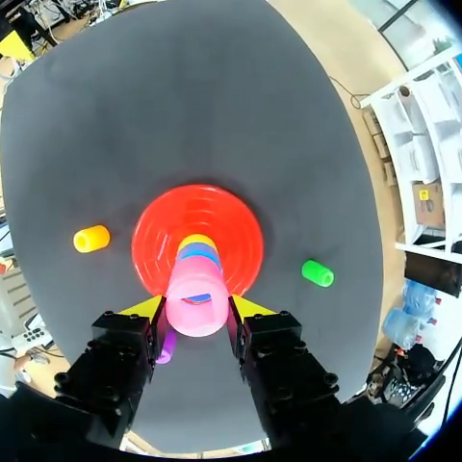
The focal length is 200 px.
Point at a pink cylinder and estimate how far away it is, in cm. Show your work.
Location: (194, 276)
Endpoints: (166, 296), (227, 296)
Apparent size = 227 − 166 = 61 px
Real size ≈ 3.2 cm
Distance from the camera = focal length × real size ÷ apparent size = 200 × 3.2 ÷ 61 = 10.5 cm
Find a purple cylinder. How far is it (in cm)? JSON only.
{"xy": [171, 339], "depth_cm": 26.5}
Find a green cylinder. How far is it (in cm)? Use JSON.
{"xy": [317, 273], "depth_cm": 24.5}
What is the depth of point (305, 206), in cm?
27.1
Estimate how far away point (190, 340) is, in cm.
28.2
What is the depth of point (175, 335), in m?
0.280
